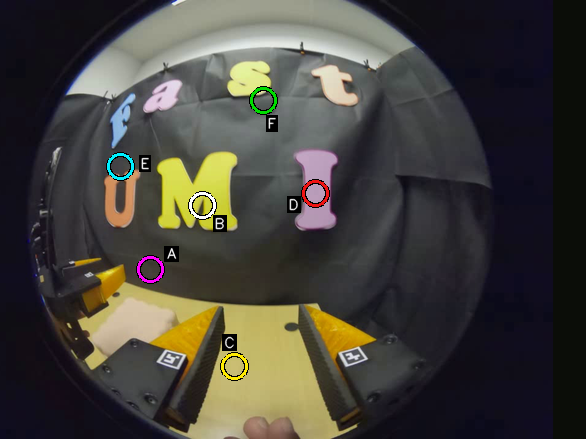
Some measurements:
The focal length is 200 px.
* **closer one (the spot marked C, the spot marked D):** The spot marked C
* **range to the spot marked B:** 669 mm
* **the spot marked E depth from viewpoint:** 641 mm
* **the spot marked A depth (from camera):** 684 mm
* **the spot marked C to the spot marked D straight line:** 703 mm
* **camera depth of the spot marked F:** 674 mm
